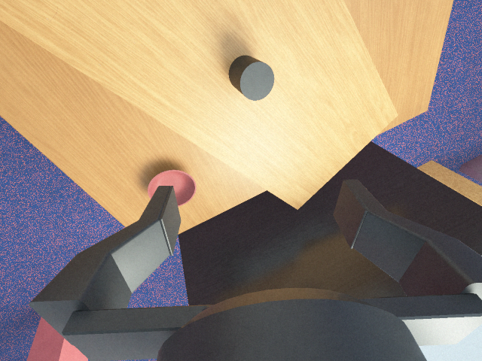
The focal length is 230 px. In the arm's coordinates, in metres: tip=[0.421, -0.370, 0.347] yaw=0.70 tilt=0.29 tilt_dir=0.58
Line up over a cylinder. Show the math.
Cylinder: at (251, 77)
Going straight down, the gripper lands at: (178, 65)
Offset right in the image ≈ 0.103 m
Offset up in the image ≈ -0.014 m
Image right, in the arm's axes = (cos(yaw), sin(yaw)) = (cos(0.70), sin(0.70)) = (0.765, 0.644)
Image up, in the arm's axes = (-sin(yaw), cos(yaw)) = (-0.644, 0.765)
Move = offset right × image right + offset up × image up = 0.103 × (0.765, 0.644) + (-0.014) × (-0.644, 0.765) = (0.088, 0.056) m
Goal = tip + move = (0.421, -0.370) + (0.088, 0.056) = (0.509, -0.314) m
Distance to move = √(0.088² + 0.056²) = 0.104 m
Lined up before the move (within 0.02 m)? 0.104 ≥ 0.02, so no
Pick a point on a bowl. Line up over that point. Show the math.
Bowl: at (179, 183)
Going straight down, the gripper lands at: (178, 65)
Offset right in the image ≈ -0.038 m
Offset up in the image ≈ -0.228 m
Image right, in the arm's axes = (cos(yaw), sin(yaw)) = (cos(0.70), sin(0.70)) = (0.765, 0.644)
Image up, in the arm's axes = (-sin(yaw), cos(yaw)) = (-0.644, 0.765)
Move = offset right × image right + offset up × image up = -0.038 × (0.765, 0.644) + (-0.228) × (-0.644, 0.765) = (0.118, -0.199) m
Goal = tip + move = (0.421, -0.370) + (0.118, -0.199) = (0.539, -0.569) m
Distance to move = √(0.118² + (-0.199)²) = 0.231 m
Lined up before the move (within 0.02 m)? 0.231 ≥ 0.02, so no
